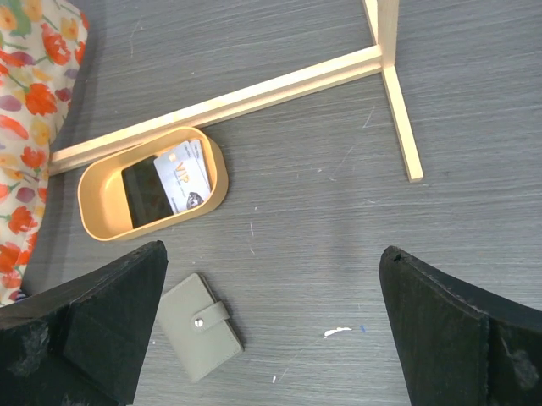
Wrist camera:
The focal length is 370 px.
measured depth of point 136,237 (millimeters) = 481
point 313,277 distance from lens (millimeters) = 408
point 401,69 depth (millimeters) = 408
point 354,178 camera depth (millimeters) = 408
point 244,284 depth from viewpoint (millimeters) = 431
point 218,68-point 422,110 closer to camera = point 422,110
